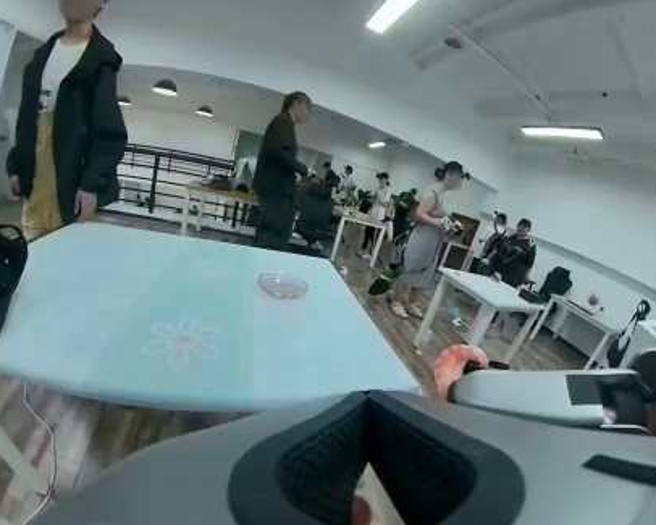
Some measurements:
| the point at (432, 251) to the table located at (167, 291) straight line | 7.1 ft |
| range to the table located at (167, 291) | 2.0 ft |
| range to the point at (217, 230) | 11.0 ft |
| the point at (235, 67) depth from viewpoint | 8.9 ft |
| spatial distance the point at (217, 230) to the point at (344, 217) | 5.9 ft |
